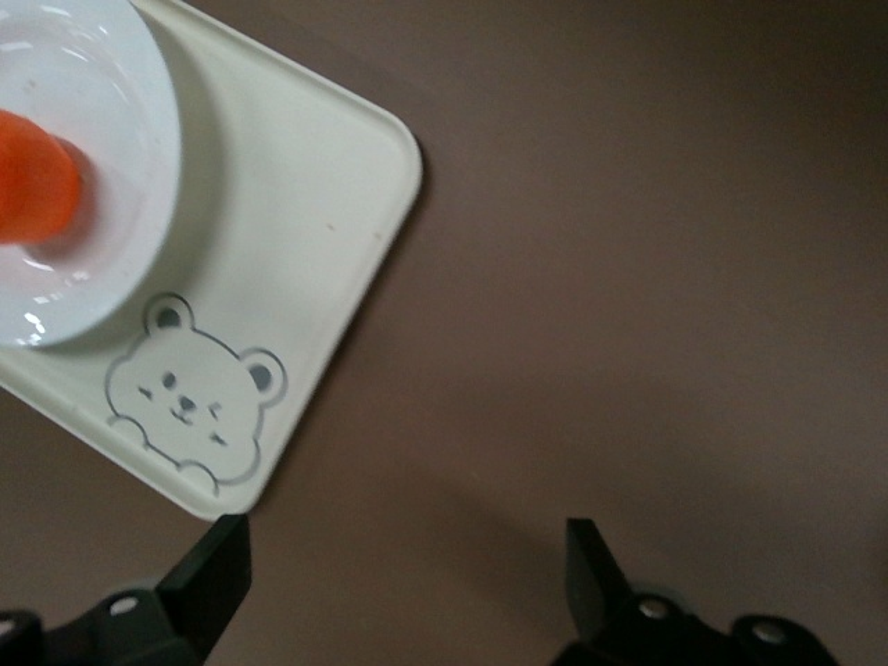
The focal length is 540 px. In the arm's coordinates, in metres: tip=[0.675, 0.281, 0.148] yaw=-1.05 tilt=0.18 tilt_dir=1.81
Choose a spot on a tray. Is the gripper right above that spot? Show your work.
Tray: pixel (299, 250)
Going straight down, the gripper lands at: (469, 424)
Error right in the image ≈ -0.096 m
Error up in the image ≈ 0.099 m
Image right, in the arm's axes = (cos(yaw), sin(yaw)) = (cos(-1.05), sin(-1.05)) = (0.498, -0.867)
Image up, in the arm's axes = (-sin(yaw), cos(yaw)) = (0.867, 0.498)
Move = error right · image right + error up · image up = -0.096 · (0.498, -0.867) + 0.099 · (0.867, 0.498) = (0.038, 0.133) m
Target = tip + move = (0.675, 0.281) + (0.038, 0.133) = (0.713, 0.414) m
Length of the move = √(0.038² + 0.133²) = 0.138 m
Lined up (within 0.02 m)? 0.138 ≥ 0.02, so no
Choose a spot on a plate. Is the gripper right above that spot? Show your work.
Plate: pixel (124, 153)
Going straight down, the gripper lands at: (469, 424)
Error right in the image ≈ -0.208 m
Error up in the image ≈ 0.161 m
Image right, in the arm's axes = (cos(yaw), sin(yaw)) = (cos(-1.05), sin(-1.05)) = (0.498, -0.867)
Image up, in the arm's axes = (-sin(yaw), cos(yaw)) = (0.867, 0.498)
Move = error right · image right + error up · image up = -0.208 · (0.498, -0.867) + 0.161 · (0.867, 0.498) = (0.036, 0.261) m
Target = tip + move = (0.675, 0.281) + (0.036, 0.261) = (0.711, 0.542) m
Length of the move = √(0.036² + 0.261²) = 0.263 m
Lined up (within 0.02 m)? 0.263 ≥ 0.02, so no
